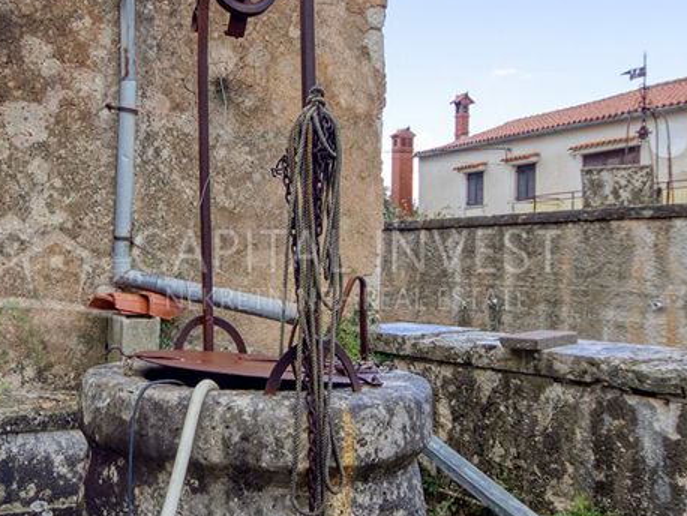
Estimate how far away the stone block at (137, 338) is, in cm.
492.2
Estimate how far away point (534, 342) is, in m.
4.301
